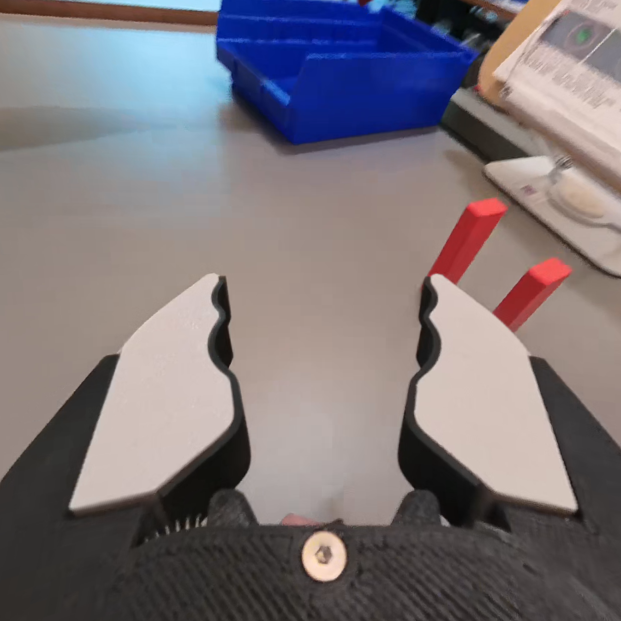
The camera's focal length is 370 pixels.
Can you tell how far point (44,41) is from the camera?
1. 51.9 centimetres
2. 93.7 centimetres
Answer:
1
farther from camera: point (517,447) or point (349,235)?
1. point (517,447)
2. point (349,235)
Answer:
2
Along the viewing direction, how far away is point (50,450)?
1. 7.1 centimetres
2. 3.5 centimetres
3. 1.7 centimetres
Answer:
1
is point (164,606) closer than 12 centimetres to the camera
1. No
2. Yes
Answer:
2
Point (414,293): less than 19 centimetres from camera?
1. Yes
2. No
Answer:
2
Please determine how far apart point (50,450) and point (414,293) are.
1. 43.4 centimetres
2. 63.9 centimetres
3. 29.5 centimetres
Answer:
3
